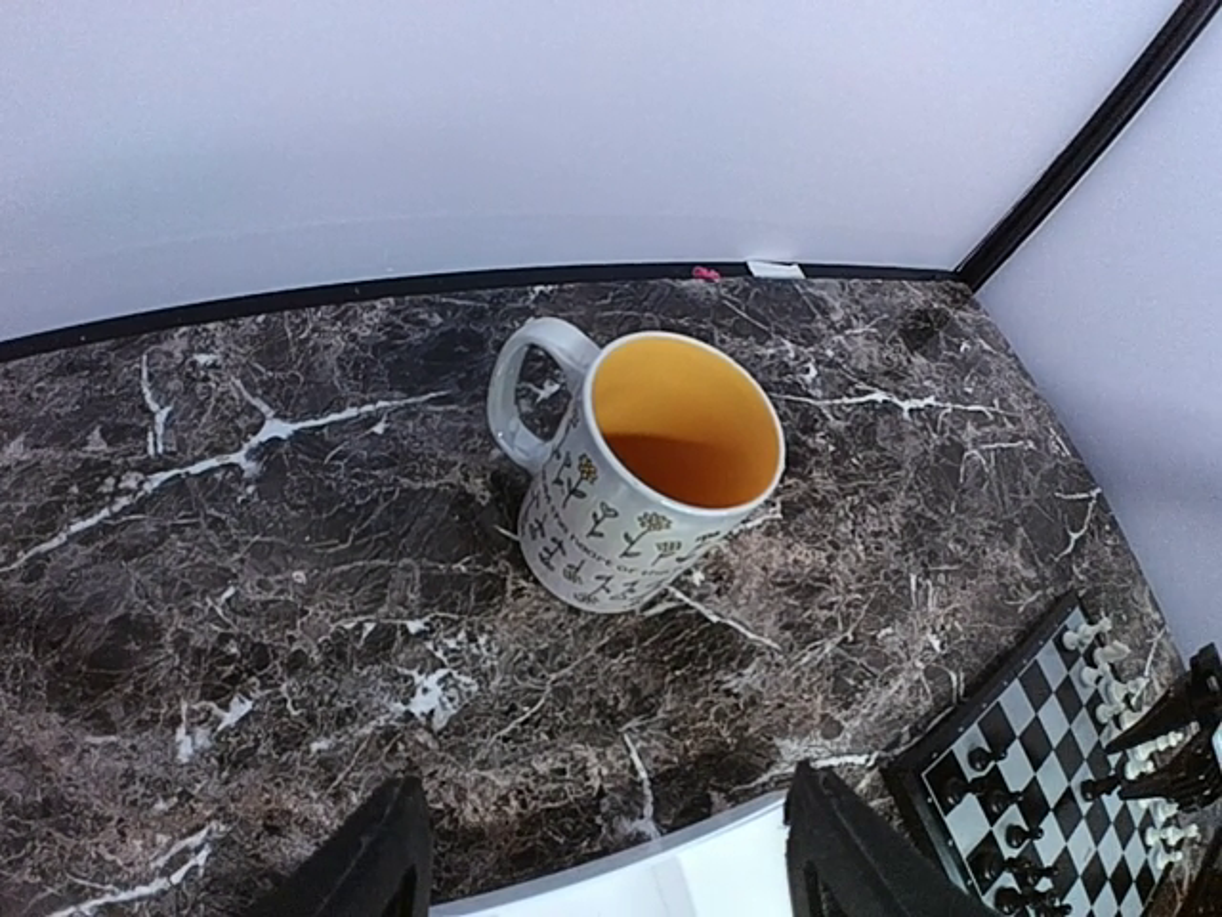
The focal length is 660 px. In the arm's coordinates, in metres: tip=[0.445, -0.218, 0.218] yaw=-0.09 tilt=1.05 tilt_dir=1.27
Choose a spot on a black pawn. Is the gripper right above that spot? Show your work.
Black pawn: pixel (1016, 835)
Spot straight below the gripper: (452, 833)
Error right in the image ~ 0.341 m
Error up in the image ~ -0.031 m
Image right, in the arm's axes = (cos(yaw), sin(yaw)) = (cos(-0.09), sin(-0.09)) = (0.996, -0.090)
Image up, in the arm's axes = (-sin(yaw), cos(yaw)) = (0.090, 0.996)
Move = error right * image right + error up * image up = 0.341 * (0.996, -0.090) + (-0.031) * (0.090, 0.996) = (0.337, -0.062) m
Goal = tip + move = (0.445, -0.218) + (0.337, -0.062) = (0.782, -0.280) m
Distance to move = sqrt(0.337**2 + (-0.062)**2) = 0.343 m
Lined up (within 0.02 m)? 0.343 >= 0.02, so no
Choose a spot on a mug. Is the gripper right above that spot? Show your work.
Mug: pixel (663, 453)
Spot straight below the gripper: (452, 833)
Error right in the image ~ 0.081 m
Error up in the image ~ 0.177 m
Image right, in the arm's axes = (cos(yaw), sin(yaw)) = (cos(-0.09), sin(-0.09)) = (0.996, -0.090)
Image up, in the arm's axes = (-sin(yaw), cos(yaw)) = (0.090, 0.996)
Move = error right * image right + error up * image up = 0.081 * (0.996, -0.090) + 0.177 * (0.090, 0.996) = (0.097, 0.169) m
Goal = tip + move = (0.445, -0.218) + (0.097, 0.169) = (0.542, -0.049) m
Distance to move = sqrt(0.097**2 + 0.169**2) = 0.195 m
Lined up (within 0.02 m)? 0.195 >= 0.02, so no
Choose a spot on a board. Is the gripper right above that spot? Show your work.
Board: pixel (1033, 711)
Spot straight below the gripper: (452, 833)
Error right in the image ~ 0.385 m
Error up in the image ~ 0.052 m
Image right, in the arm's axes = (cos(yaw), sin(yaw)) = (cos(-0.09), sin(-0.09)) = (0.996, -0.090)
Image up, in the arm's axes = (-sin(yaw), cos(yaw)) = (0.090, 0.996)
Move = error right * image right + error up * image up = 0.385 * (0.996, -0.090) + 0.052 * (0.090, 0.996) = (0.388, 0.017) m
Goal = tip + move = (0.445, -0.218) + (0.388, 0.017) = (0.833, -0.201) m
Distance to move = sqrt(0.388**2 + 0.017**2) = 0.388 m
Lined up (within 0.02 m)? 0.388 >= 0.02, so no
